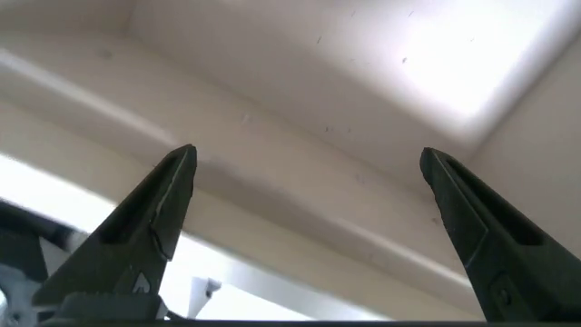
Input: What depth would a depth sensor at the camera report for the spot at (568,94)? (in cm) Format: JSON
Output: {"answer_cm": 22.5}
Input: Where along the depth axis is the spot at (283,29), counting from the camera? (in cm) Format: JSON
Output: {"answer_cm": 25.0}
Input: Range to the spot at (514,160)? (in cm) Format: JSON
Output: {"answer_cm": 24.2}
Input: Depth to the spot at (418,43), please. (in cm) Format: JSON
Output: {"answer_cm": 25.2}
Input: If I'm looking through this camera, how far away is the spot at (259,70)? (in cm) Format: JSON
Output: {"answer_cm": 26.4}
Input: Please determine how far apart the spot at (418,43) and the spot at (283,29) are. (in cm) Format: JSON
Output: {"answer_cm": 11.6}
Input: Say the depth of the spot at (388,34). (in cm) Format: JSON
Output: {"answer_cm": 25.0}
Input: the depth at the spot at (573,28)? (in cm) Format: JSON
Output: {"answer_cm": 23.9}
